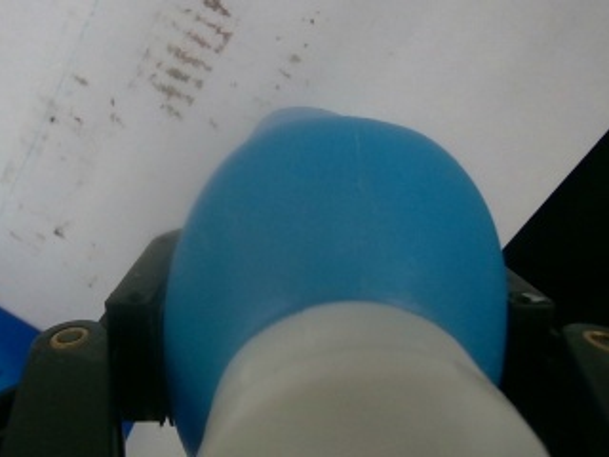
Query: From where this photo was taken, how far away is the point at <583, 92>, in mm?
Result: 264 millimetres
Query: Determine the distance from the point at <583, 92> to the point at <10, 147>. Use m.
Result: 0.362 metres
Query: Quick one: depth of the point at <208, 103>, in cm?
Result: 25.4 centimetres
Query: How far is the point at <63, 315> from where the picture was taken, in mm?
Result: 289 millimetres
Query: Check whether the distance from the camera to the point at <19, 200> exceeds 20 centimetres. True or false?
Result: true
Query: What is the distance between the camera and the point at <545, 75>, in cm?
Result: 26.0 centimetres
